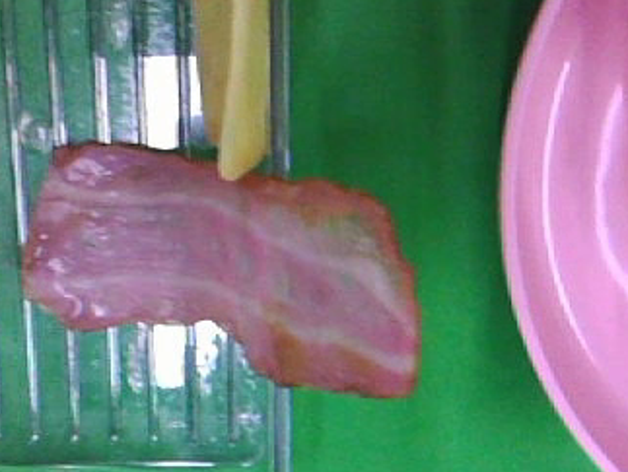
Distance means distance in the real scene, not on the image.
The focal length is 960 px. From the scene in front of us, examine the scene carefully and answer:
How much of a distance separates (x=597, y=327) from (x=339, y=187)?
0.110 m

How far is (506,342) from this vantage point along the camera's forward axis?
0.868 feet

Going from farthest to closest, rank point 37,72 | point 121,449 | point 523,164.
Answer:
point 121,449 → point 37,72 → point 523,164

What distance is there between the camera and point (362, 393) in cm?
18.8

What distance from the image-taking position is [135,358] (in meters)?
0.267

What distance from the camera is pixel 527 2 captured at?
0.246 m

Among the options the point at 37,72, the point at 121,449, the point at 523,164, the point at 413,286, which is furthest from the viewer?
the point at 121,449

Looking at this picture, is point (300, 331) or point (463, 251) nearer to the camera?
point (300, 331)

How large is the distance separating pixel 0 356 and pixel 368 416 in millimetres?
103

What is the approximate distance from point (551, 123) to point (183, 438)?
0.435 feet

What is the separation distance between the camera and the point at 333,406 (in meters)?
0.269

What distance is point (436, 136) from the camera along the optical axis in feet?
0.831

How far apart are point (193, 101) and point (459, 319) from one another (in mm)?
93

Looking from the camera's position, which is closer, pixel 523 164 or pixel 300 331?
pixel 300 331

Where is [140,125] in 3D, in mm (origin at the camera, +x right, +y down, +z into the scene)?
(-45, -29, 253)

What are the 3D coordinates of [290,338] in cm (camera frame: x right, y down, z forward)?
(-0.5, 2.1, 19.9)

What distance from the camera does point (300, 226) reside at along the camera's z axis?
0.613 feet

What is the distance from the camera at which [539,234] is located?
244 millimetres

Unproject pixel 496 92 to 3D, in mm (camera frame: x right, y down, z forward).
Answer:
(48, -38, 251)

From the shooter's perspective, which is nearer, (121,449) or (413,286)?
(413,286)

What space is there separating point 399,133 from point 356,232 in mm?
79

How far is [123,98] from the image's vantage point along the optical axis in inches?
9.92
